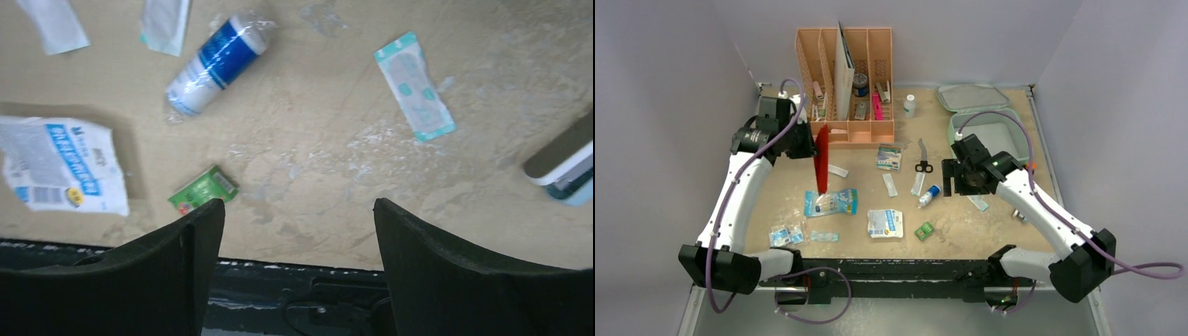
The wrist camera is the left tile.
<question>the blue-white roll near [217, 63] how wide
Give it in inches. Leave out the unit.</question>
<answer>1.2</answer>
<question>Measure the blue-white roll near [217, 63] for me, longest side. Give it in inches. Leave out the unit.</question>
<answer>3.4</answer>
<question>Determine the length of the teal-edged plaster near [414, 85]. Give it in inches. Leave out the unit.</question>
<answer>3.4</answer>
